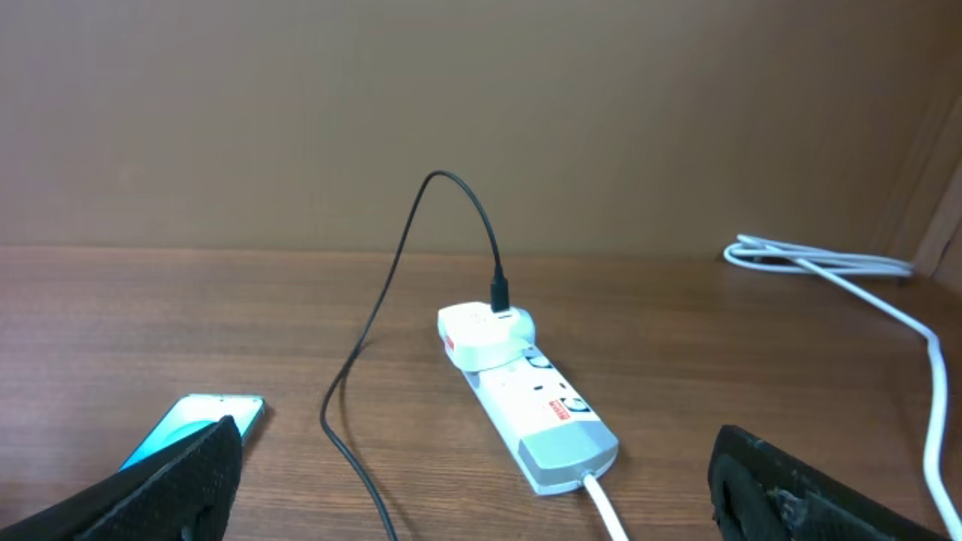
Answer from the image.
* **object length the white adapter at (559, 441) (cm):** 15.9
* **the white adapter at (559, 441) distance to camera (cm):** 31.6
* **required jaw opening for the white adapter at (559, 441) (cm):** 6.6
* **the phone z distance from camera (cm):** 35.8
